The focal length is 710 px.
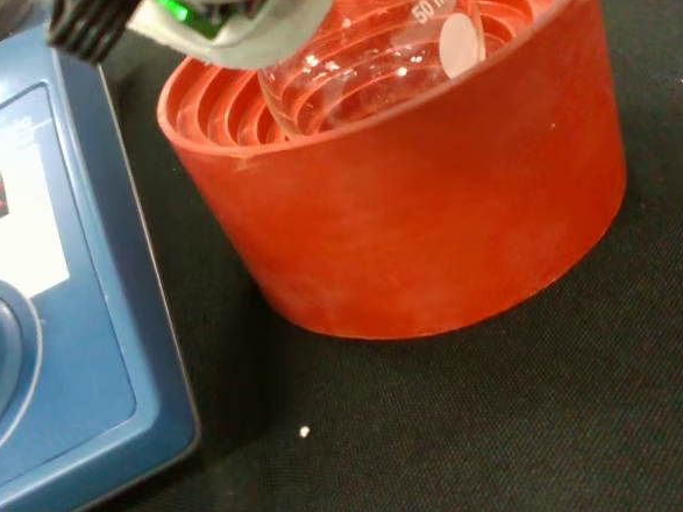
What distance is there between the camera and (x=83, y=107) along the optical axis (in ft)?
0.555

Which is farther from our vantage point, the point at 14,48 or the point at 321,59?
the point at 14,48

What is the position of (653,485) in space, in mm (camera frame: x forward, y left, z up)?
(105, -45, -33)

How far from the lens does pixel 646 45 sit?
19.5cm

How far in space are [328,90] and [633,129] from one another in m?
0.076

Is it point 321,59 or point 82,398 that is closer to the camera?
point 82,398

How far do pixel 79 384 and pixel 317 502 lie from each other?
0.045 m

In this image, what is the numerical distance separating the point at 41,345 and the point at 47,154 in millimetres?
46

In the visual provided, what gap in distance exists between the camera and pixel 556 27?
0.387 ft

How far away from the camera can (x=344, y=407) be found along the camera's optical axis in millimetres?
135

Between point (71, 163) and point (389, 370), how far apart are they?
0.078 metres

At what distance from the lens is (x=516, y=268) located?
135 millimetres

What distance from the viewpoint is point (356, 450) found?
12.7 centimetres

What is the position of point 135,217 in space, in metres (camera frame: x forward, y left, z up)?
(0.161, 0.047, 0.009)

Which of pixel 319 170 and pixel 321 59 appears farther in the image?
pixel 321 59

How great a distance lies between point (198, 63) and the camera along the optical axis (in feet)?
0.559

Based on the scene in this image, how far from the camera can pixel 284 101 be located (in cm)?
14.8
